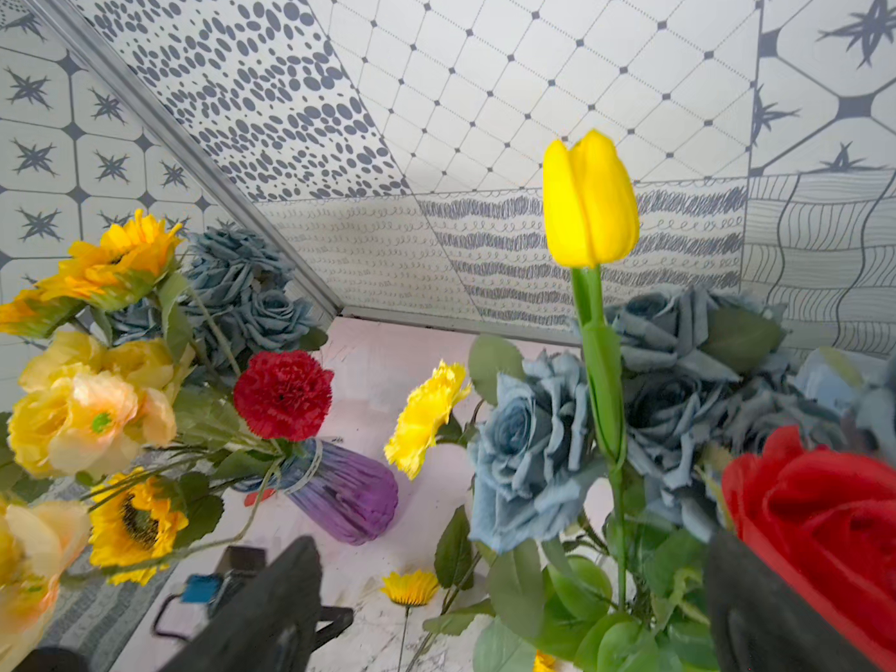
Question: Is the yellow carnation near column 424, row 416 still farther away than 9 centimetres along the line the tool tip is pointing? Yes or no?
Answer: yes

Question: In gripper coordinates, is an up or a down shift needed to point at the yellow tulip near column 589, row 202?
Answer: up

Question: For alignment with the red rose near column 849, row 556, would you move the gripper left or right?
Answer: right

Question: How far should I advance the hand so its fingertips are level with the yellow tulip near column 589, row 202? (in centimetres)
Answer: 8.5 centimetres

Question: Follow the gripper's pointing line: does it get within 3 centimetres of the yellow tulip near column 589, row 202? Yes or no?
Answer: no

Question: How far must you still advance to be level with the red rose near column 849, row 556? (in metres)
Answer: 0.013 metres

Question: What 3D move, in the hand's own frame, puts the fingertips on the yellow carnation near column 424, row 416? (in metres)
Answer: left by 0.051 metres, then down by 0.084 metres, then forward by 0.147 metres

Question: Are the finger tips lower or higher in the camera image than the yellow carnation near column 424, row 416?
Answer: lower

